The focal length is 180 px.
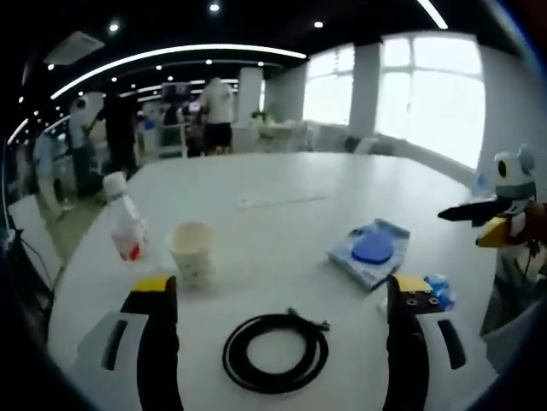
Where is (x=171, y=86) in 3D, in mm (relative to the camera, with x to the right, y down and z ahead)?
(-1790, -1877, 2123)

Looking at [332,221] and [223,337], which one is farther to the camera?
[332,221]

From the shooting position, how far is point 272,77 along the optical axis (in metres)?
5.529

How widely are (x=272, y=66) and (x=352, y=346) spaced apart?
669.0 cm

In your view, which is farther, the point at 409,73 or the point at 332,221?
the point at 409,73

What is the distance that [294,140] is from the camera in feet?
8.503

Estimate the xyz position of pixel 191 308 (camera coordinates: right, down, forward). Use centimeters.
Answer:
(-12.3, 14.8, 19.7)

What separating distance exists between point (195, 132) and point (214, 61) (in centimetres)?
316.9

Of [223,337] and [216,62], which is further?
[216,62]

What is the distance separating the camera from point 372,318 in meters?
0.197

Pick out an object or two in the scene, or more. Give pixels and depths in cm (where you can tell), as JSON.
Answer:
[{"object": "blue disc", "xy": [369, 250], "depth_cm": 31.4}, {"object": "coiled black cable", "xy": [275, 351]}, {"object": "white worktop", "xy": [282, 184], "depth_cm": 61.8}, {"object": "paper cup", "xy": [191, 252], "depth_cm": 21.3}, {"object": "blue packet", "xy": [438, 288]}, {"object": "plastic bottle", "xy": [125, 229]}]

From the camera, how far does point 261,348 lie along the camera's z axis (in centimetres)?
16.2

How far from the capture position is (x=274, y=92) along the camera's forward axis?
217.29 inches

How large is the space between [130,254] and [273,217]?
31.8 centimetres

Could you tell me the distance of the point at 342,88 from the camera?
2.982m

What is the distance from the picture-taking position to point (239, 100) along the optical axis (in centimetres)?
489.6

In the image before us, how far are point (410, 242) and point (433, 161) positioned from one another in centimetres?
215.3

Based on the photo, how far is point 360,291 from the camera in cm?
24.4
